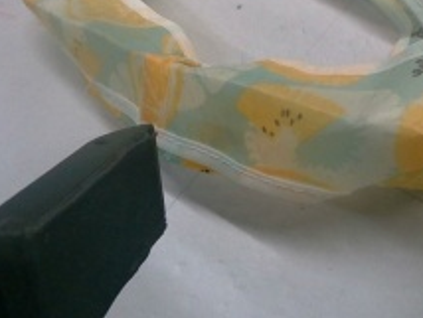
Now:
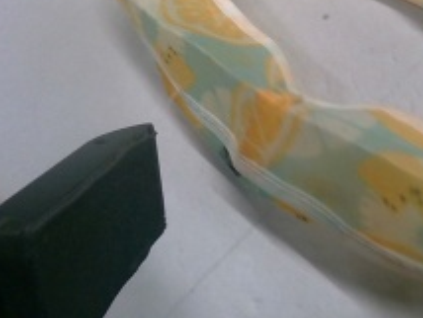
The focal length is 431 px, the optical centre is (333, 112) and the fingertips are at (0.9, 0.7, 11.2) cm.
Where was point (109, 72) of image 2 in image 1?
[38, 86]
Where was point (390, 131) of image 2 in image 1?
[269, 71]
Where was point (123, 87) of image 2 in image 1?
[52, 98]
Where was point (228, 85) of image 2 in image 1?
[123, 58]
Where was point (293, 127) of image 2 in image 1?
[178, 80]
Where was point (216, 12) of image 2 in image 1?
[121, 7]
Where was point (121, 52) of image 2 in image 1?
[49, 67]
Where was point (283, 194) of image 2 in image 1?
[183, 150]
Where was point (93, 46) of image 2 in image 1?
[24, 67]
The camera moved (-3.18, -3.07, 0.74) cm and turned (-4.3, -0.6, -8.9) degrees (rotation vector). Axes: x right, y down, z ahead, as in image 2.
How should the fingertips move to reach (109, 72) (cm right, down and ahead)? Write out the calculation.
In image 1: (38, 86)
Lens distortion: small
Corrected for the turn = (38, 86) rotated by (4.3, 0.6, 8.9) degrees = (51, 8)
Shift in y = 8 - 72 = -64 px
Pixels from centre = 8 - 112 = -104 px
Depth = (focal length * move down - pixels from centre * move ahead) / shift = (431 * (-3.07) - (-104) * 0.74) / (-64) = (-1323.17 - (-76.96)) / (-64) = -1246.21 / (-64) = 19.5 cm
Right of the camera = (x - centre x) * depth / focal length = (109 - 333) * 19.5 / 431 = -10.1 cm
Down from the camera = (y - centre y) * depth / focal length = (72 - 112) * 19.5 / 431 = -1.8 cm
Offset = (right, down, depth) - fingertips = (-10.1, -1.8, 19.5) - (0.9, 0.7, 11.2) = (-11.0, -2.5, 8.3) cm
If I closed now, would that point be between the fingertips? no
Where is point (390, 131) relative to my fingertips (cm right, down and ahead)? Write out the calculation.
In image 1: (269, 71)
Lens distortion: small
Corrected for the turn = (269, 71) rotated by (4.3, 0.6, 8.9) degrees = (283, 29)
Shift in x = 283 - 390 = -107 px
Pixels from centre = 283 - 333 = -50 px
Depth = (focal length * move right - pixels from centre * move ahead) / shift = (431 * (-3.18) - (-50) * 0.74) / (-107) = (-1370.58 - (-37)) / (-107) = -1333.58 / (-107) = 12.5 cm
Right of the camera = (x - centre x) * depth / focal length = (390 - 333) * 12.5 / 431 = 1.7 cm
Down from the camera = (y - centre y) * depth / focal length = (131 - 112) * 12.5 / 431 = 0.6 cm
Offset = (right, down, depth) - fingertips = (1.7, 0.6, 12.5) - (0.9, 0.7, 11.2) = (0.8, -0.1, 1.3) cm
If I closed now, would that point be between the fingertips? maybe
